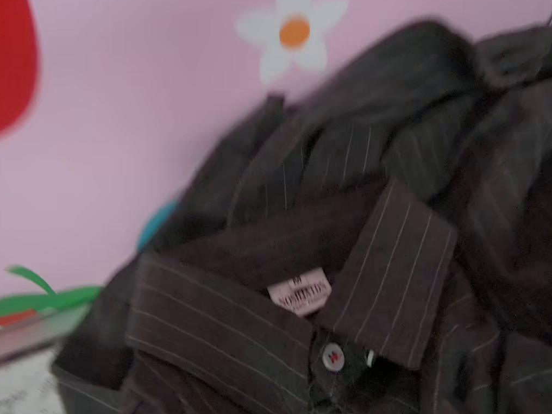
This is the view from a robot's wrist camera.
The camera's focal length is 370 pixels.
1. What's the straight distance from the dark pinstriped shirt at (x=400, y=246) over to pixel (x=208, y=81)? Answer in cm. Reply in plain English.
Close to 14.0 cm.
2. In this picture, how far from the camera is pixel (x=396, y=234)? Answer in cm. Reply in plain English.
About 17.9 cm.
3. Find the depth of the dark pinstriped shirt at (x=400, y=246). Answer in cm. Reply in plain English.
Depth: 17.4 cm.
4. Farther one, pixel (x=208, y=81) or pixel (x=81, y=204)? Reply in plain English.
Farther: pixel (x=81, y=204)
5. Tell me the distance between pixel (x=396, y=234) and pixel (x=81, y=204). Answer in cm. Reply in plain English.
I get 21.5 cm.
